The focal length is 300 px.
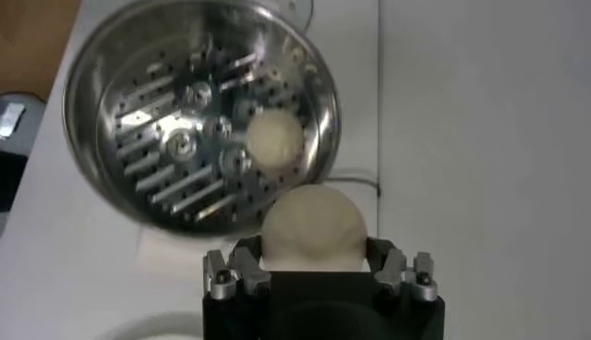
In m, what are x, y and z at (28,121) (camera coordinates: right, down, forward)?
(-0.850, -0.156, 0.942)

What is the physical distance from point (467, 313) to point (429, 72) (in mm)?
368

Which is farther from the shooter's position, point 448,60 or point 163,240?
point 448,60

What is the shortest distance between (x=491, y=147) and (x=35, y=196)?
0.64 m

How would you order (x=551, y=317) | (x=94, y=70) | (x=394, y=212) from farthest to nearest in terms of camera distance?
(x=394, y=212)
(x=94, y=70)
(x=551, y=317)

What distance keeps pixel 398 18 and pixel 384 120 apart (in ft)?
0.73

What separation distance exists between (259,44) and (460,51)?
293 mm

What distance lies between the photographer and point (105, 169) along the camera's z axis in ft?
1.14

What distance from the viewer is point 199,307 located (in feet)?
1.55

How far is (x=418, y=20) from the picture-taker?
1.848ft

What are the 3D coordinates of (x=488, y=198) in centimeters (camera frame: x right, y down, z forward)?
(22.6, 3.2, 35.8)

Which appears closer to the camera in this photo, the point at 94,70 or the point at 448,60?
the point at 94,70

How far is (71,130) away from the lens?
297 millimetres

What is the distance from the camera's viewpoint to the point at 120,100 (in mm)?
376

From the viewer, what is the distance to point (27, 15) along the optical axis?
4.012ft

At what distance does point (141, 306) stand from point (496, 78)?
58.6 centimetres

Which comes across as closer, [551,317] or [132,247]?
[551,317]

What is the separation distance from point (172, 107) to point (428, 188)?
0.39 meters

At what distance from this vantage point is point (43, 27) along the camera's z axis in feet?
4.03

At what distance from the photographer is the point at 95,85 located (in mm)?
349

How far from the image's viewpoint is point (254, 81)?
424 millimetres

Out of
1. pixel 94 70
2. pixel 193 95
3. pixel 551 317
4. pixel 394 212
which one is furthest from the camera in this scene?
pixel 394 212

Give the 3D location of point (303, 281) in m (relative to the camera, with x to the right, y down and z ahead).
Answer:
(0.002, 0.058, 0.159)
